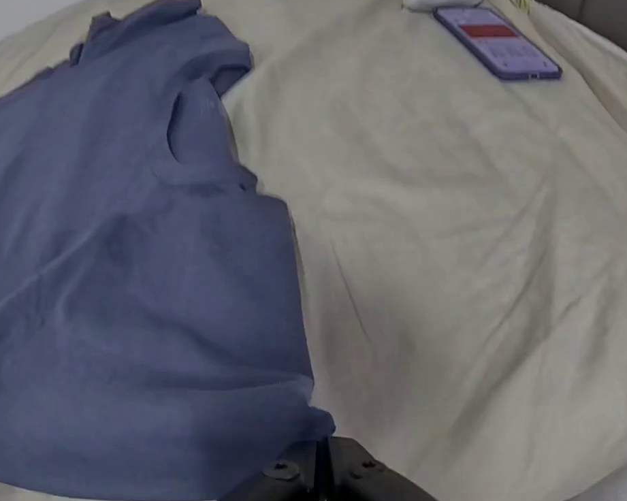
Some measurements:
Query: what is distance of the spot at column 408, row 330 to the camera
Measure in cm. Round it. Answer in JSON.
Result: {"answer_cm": 18}
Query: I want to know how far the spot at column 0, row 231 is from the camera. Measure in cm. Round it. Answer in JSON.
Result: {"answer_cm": 25}
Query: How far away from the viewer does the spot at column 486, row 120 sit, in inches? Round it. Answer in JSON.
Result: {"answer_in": 11}
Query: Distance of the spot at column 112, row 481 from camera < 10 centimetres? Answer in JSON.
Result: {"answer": false}
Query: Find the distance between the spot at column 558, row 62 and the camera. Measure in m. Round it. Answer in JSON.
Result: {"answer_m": 0.32}
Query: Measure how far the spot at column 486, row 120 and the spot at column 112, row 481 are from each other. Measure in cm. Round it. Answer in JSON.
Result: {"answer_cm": 33}
